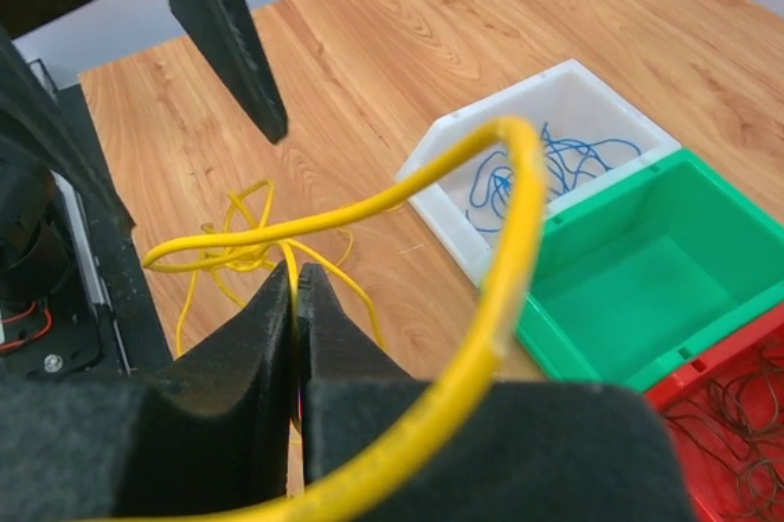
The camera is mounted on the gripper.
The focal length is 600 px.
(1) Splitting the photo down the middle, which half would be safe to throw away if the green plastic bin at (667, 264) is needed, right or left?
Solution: left
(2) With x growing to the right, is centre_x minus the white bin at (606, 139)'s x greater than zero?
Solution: no
